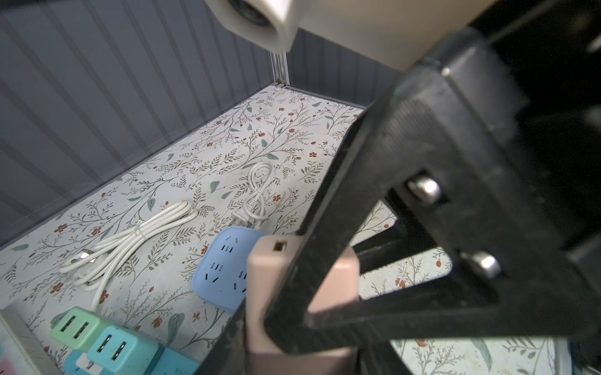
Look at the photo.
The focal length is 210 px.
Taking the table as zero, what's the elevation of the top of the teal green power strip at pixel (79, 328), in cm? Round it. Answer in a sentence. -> It reaches 8 cm.
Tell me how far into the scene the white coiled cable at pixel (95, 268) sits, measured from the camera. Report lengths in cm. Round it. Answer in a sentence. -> The camera is 29 cm from the white coiled cable at pixel (95, 268).
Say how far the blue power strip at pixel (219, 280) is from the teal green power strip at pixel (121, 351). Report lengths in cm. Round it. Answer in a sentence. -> I get 10 cm.
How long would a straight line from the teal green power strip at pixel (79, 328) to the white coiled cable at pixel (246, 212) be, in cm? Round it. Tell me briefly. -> 20 cm or so.
